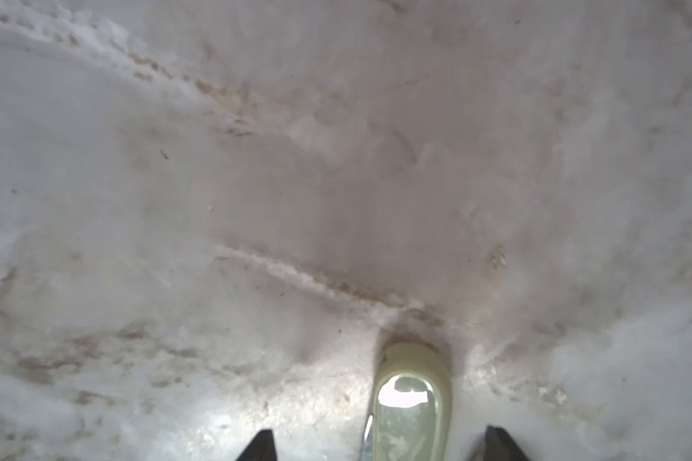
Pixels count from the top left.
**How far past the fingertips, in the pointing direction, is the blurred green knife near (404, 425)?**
0.8cm.

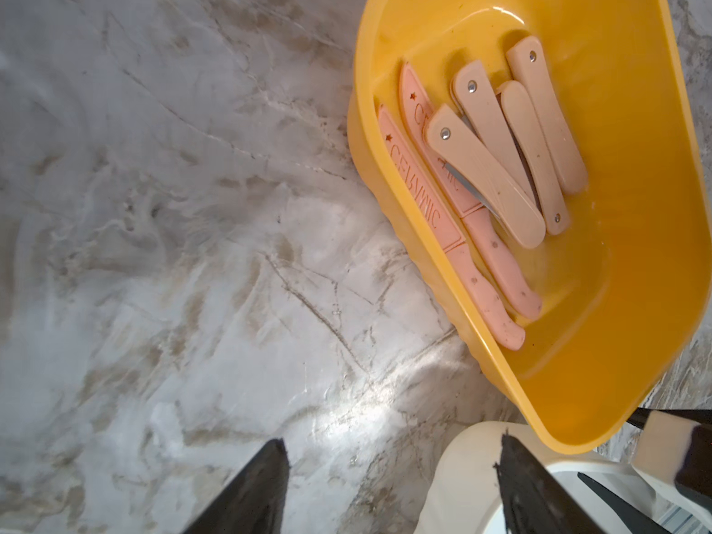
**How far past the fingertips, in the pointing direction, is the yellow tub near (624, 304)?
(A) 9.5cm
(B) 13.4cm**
B

